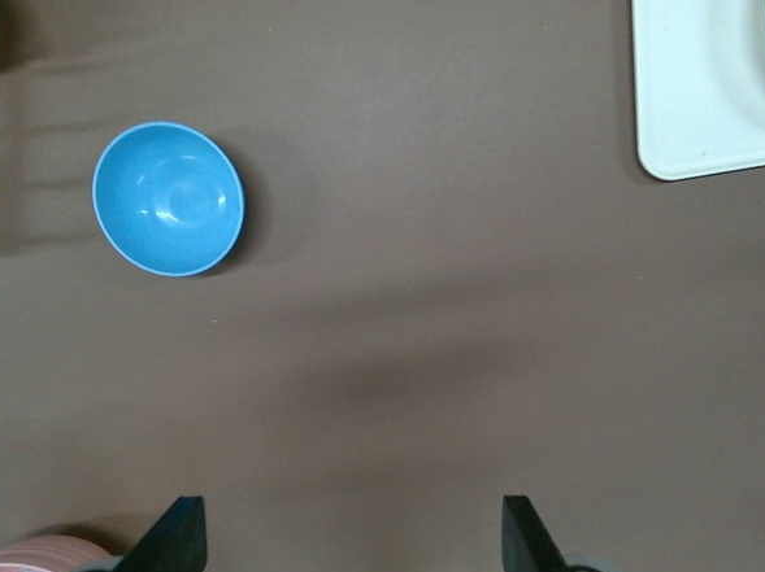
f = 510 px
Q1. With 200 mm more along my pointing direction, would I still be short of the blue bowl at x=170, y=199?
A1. Yes

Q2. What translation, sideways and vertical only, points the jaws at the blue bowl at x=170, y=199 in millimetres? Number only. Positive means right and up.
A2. -200, 148

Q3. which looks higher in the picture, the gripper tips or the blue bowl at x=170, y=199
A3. The blue bowl at x=170, y=199

